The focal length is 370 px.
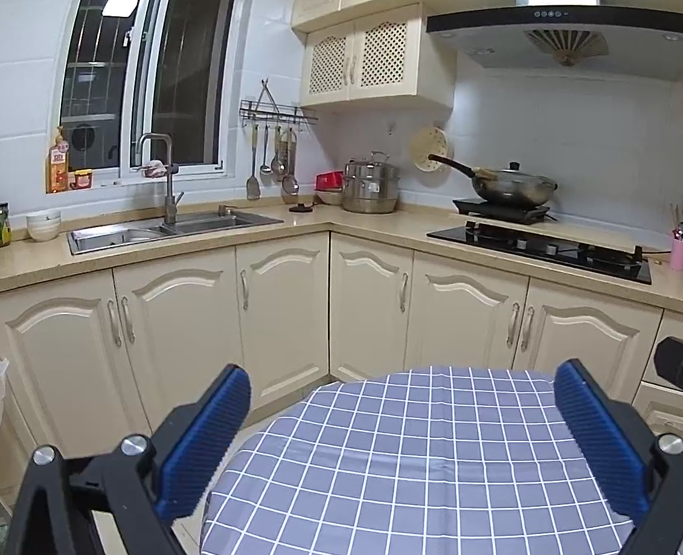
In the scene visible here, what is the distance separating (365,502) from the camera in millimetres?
341

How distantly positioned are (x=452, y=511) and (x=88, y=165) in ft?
5.828

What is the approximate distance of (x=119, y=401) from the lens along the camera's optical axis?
1.005m

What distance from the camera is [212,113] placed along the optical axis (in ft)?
5.444

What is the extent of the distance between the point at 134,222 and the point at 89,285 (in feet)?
1.915

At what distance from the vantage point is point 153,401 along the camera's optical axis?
43.25 inches

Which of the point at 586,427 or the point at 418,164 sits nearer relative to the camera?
the point at 586,427

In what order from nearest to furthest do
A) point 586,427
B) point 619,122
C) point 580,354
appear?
point 586,427 → point 580,354 → point 619,122

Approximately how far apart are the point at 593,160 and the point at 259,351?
1521 mm

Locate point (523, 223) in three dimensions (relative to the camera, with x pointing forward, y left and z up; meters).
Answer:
(1.104, -0.594, 0.177)

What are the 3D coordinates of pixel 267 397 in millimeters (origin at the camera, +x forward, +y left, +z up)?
(1474, 316, -493)

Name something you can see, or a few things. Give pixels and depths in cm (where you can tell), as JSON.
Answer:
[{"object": "sink", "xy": [163, 230]}, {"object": "steel pot", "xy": [369, 189], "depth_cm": 171.8}, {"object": "wok", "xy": [513, 186], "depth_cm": 116.3}, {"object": "blue checked cloth", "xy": [428, 491], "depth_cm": 35.0}, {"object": "hob", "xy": [543, 247], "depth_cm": 102.5}]

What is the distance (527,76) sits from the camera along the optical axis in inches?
50.88

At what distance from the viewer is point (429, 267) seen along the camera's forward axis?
120.4 cm

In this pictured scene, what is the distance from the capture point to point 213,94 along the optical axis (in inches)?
64.07

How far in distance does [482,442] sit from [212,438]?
425 millimetres

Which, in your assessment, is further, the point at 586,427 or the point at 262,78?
the point at 262,78

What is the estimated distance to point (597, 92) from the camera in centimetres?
109.2
